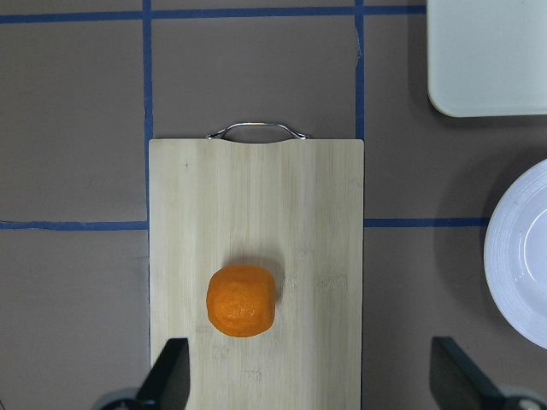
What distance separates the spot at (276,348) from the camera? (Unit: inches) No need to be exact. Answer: 18
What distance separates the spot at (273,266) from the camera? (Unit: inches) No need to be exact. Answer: 18
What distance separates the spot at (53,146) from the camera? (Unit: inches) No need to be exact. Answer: 18
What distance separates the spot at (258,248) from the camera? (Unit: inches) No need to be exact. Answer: 18
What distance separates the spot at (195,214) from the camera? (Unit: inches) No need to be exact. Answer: 18
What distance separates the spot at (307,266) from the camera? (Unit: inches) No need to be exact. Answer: 18
